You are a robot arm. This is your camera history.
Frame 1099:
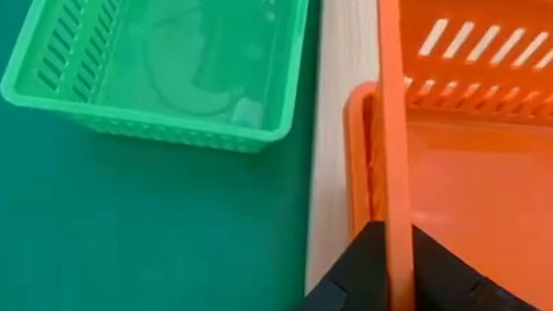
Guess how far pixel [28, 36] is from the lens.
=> 7.8 inches
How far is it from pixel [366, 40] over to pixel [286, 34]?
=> 1.8 inches
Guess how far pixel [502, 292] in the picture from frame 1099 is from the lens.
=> 2.5 inches
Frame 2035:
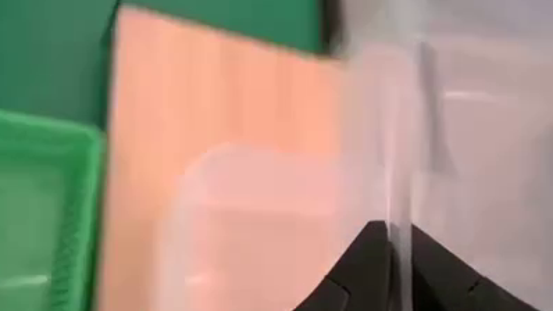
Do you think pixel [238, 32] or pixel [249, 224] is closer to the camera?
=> pixel [249, 224]
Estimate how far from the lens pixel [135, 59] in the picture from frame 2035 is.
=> 13.5 inches
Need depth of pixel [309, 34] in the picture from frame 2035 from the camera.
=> 20.2 inches
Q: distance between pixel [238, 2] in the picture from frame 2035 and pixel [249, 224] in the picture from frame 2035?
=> 9.9 inches
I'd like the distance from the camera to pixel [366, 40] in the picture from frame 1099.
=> 8.5 inches
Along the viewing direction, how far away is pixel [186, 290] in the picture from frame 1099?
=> 8.7 inches
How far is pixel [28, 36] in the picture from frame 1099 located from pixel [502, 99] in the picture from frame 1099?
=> 7.4 inches
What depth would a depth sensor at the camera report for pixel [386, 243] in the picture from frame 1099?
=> 3.3 inches
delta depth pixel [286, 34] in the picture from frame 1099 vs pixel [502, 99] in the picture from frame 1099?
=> 3.6 inches
